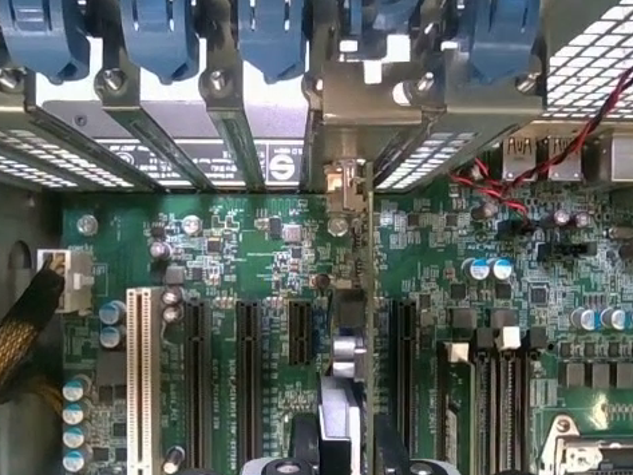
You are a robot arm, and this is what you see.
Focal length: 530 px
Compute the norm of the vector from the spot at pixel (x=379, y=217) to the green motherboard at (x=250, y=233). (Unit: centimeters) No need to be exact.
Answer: 5
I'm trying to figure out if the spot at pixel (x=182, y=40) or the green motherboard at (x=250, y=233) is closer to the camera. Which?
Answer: spot at pixel (x=182, y=40)
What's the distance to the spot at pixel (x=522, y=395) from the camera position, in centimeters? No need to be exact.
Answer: 21
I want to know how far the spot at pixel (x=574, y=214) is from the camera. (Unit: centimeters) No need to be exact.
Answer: 21
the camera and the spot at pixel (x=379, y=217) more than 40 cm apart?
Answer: no
